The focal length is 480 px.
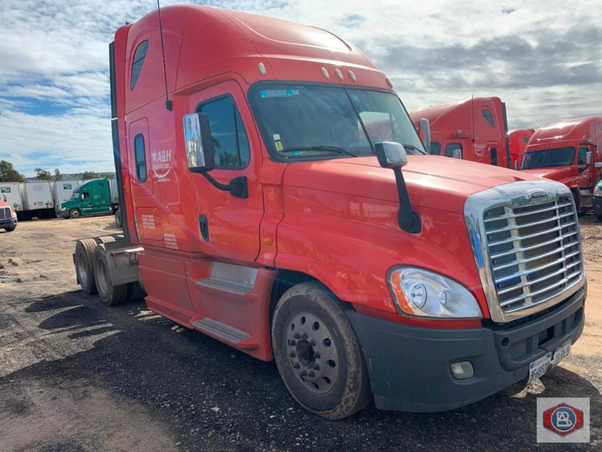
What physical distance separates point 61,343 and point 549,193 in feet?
18.6

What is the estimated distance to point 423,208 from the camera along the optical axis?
125 inches

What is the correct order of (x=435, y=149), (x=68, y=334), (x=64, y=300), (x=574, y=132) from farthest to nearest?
(x=574, y=132), (x=435, y=149), (x=64, y=300), (x=68, y=334)

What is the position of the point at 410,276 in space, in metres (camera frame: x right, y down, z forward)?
(0.70, 0.32, 3.05)

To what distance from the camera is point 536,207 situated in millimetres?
3395

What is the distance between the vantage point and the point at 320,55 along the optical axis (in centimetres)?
474

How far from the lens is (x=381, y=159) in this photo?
3.23m

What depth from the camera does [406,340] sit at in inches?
120

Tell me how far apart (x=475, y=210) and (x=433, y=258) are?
40 centimetres

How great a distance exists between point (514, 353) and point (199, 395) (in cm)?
264

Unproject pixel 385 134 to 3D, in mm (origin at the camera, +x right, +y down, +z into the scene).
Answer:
(822, -886, 4637)

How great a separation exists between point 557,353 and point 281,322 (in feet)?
6.83

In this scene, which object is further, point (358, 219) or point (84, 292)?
point (84, 292)

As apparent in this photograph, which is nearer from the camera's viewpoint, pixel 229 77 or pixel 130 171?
pixel 229 77

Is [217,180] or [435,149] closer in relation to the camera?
[217,180]

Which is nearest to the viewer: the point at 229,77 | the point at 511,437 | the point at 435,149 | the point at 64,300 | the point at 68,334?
the point at 511,437

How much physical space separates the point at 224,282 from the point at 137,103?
275cm

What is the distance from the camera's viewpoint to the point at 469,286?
300 centimetres

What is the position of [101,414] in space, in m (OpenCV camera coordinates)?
(-1.68, 1.58, 4.03)

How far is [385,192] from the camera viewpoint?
332 cm

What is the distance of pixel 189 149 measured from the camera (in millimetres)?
4266

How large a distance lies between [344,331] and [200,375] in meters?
1.98

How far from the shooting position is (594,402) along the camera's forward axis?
12.3 ft
